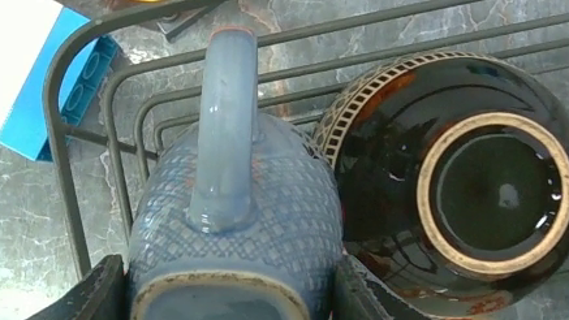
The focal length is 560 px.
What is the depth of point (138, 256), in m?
0.132
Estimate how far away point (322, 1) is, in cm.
26.5
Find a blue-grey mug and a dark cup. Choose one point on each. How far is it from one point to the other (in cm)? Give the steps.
Blue-grey mug: at (236, 232), depth ≈ 12.8 cm
Dark cup: at (447, 138), depth ≈ 18.0 cm
Offset across the image ≈ 7.3 cm
Depth offset = 18.0 − 12.8 = 5.2 cm
Distance = √(offset across the image² + depth offset²) = √(7.3² + 5.2²) = 9.0 cm
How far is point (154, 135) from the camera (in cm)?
24.0
